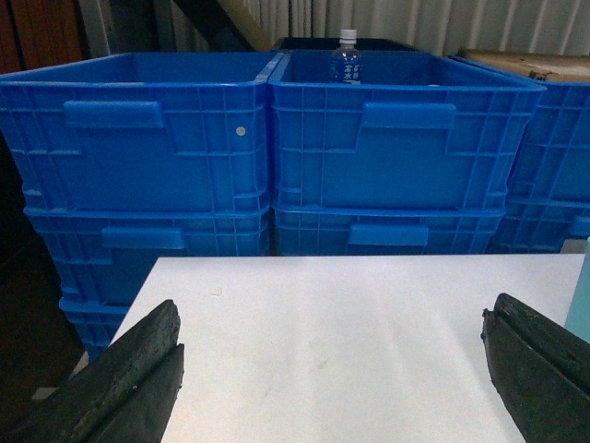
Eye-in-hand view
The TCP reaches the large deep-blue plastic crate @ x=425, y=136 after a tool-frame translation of 139 millimetres to the right, 60 millimetres down and 367 millimetres forward.
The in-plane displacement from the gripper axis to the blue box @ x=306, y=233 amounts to 4 millimetres to the left and 197 millimetres down.
